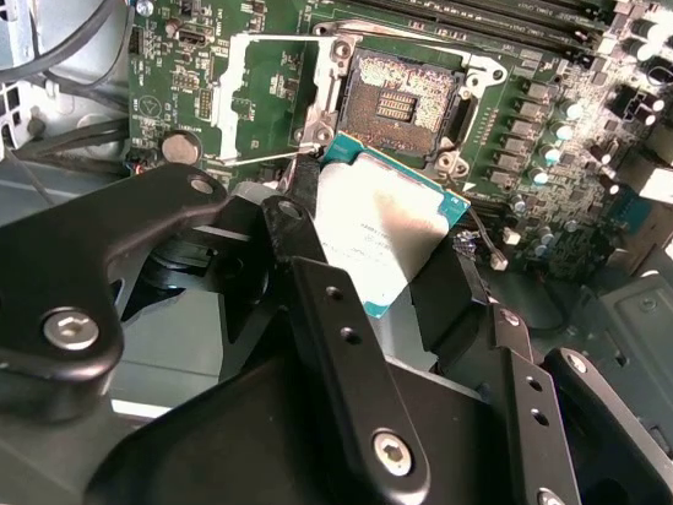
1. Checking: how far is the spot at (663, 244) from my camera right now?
26.8 cm
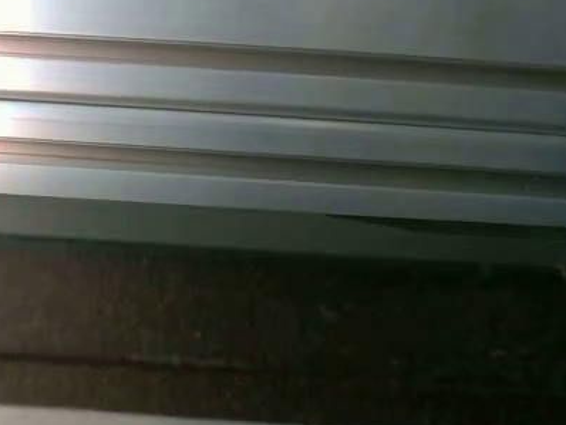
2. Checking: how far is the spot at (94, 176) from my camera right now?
21.4 cm
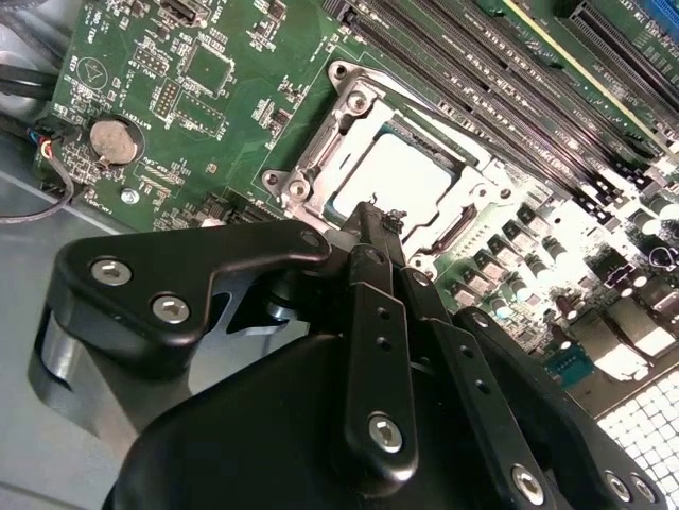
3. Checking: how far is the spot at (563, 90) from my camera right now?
16.9 cm
